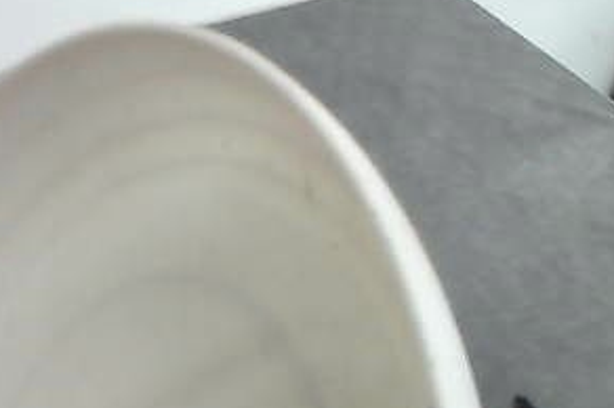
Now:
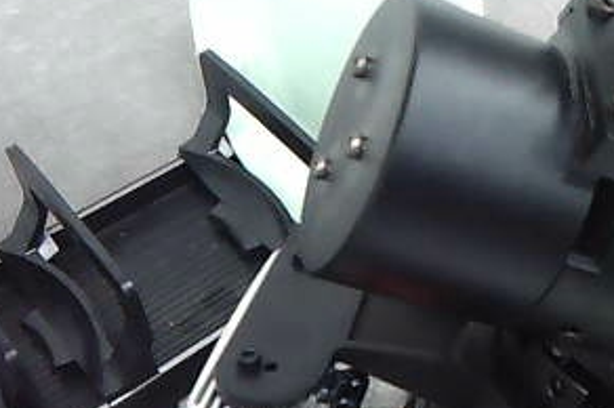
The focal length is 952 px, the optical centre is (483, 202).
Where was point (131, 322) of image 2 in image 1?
out of view
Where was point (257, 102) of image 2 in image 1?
out of view
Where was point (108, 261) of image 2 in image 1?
out of view
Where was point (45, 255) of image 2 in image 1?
out of view
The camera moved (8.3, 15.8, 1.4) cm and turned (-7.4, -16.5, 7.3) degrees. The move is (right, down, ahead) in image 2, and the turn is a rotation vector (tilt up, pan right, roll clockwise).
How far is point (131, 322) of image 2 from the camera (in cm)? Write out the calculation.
In image 1: out of view, so can't triangulate
Depth by eye ≈ 38.3 cm
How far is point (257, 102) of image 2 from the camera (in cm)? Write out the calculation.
In image 1: out of view, so can't triangulate
Depth by eye ≈ 43.2 cm
